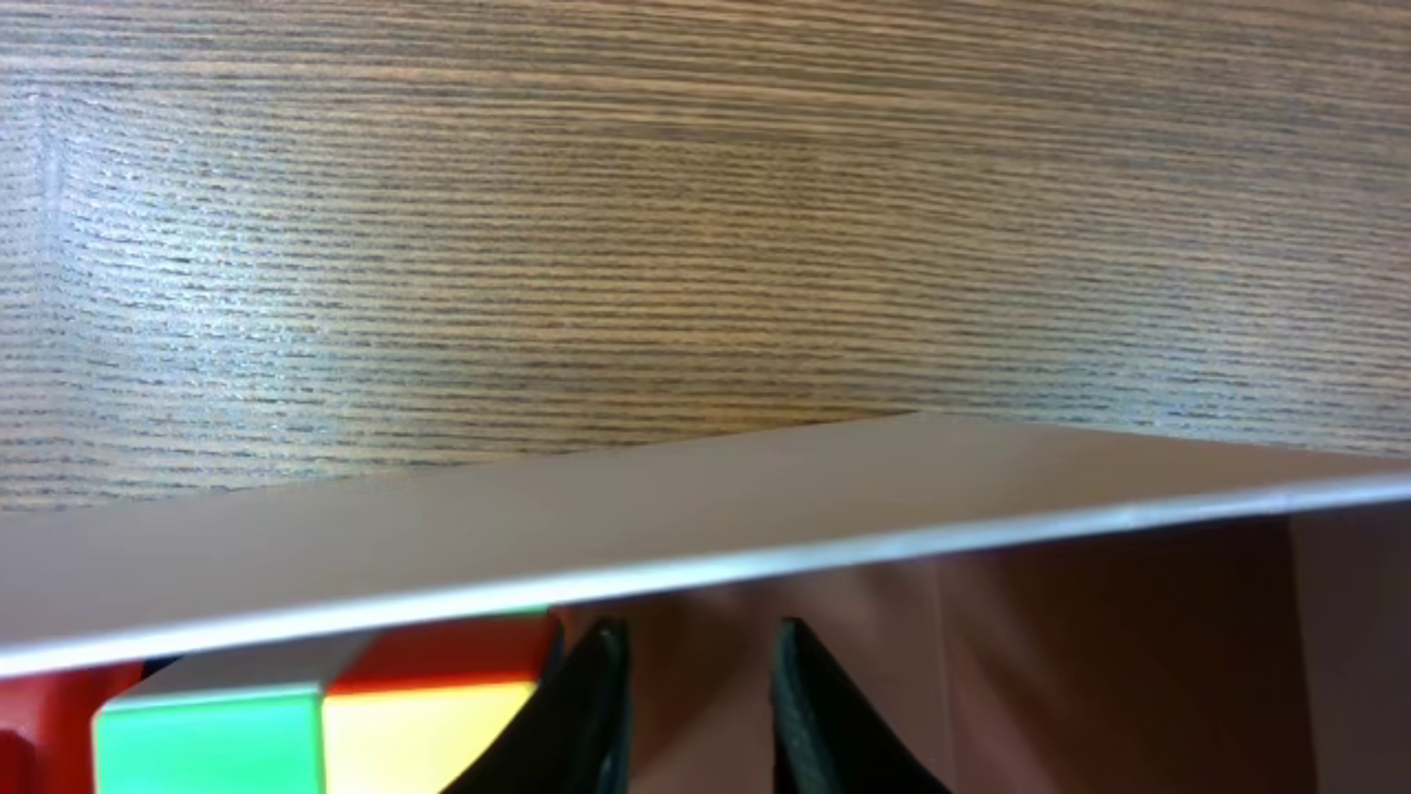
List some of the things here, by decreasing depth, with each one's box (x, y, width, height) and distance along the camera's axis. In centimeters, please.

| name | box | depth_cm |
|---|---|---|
| red object | [328, 615, 230, 80] | 9.3 |
| colorful puzzle cube | [95, 615, 463, 179] | 8.5 |

